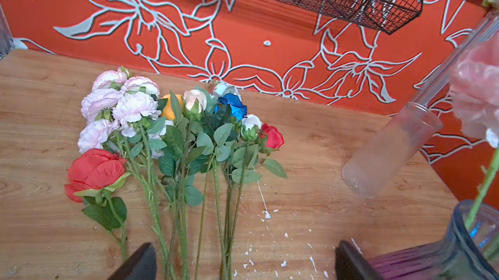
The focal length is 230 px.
Is the flowers at <182, 139> on the left or right of the gripper as seen in the photo? Answer in a sentence.
Compared with the jaws, the flowers at <182, 139> is off to the left.
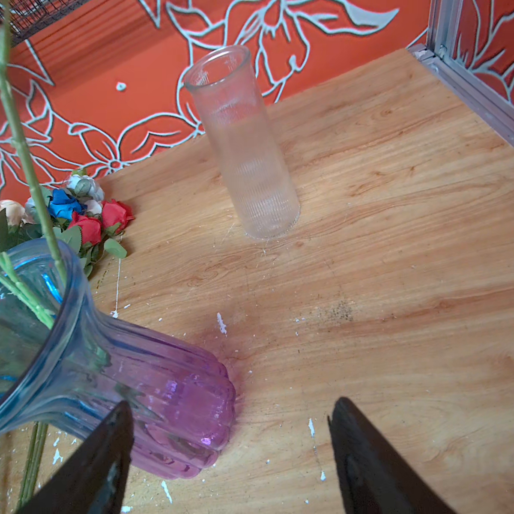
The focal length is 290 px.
Is the vase at <56, 356> on the left or right of the gripper as seen in the photo? Answer in a sentence.
Compared with the jaws, the vase at <56, 356> is off to the left.
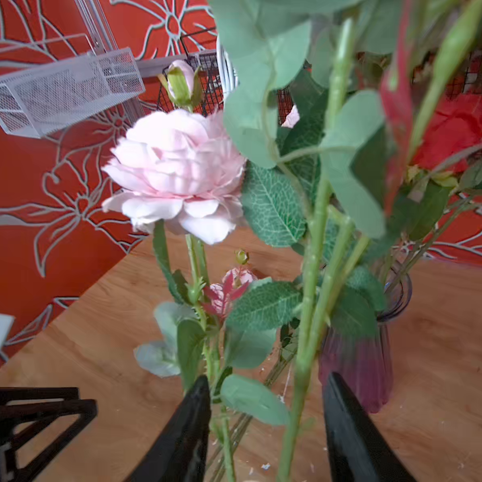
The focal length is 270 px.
Is the pale pink bloom at <179, 171> on the left or right of the gripper as seen in the photo? Answer in a sentence.
Compared with the jaws, the pale pink bloom at <179, 171> is off to the left.
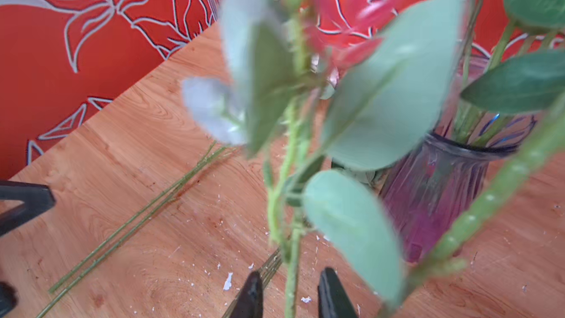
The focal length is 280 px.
Is the purple vase at <435, 193> on the left or right of the gripper as seen in the photo? Answer in a sentence.
Compared with the jaws, the purple vase at <435, 193> is off to the right.
